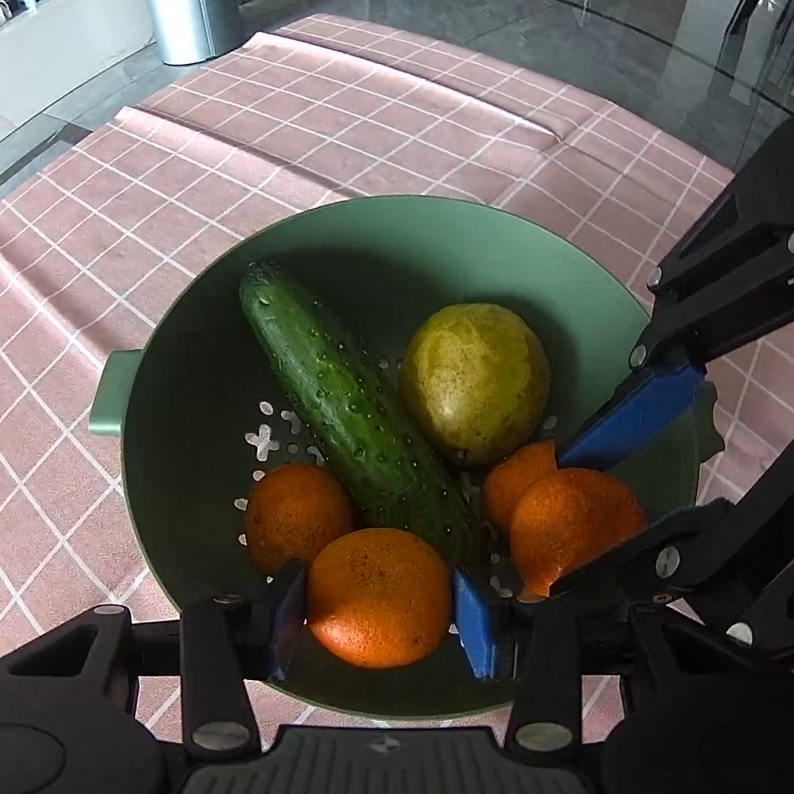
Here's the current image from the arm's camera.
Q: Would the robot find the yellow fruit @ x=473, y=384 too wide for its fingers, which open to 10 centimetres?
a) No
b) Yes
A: a
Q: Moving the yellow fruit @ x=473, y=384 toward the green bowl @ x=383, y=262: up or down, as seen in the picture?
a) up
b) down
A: a
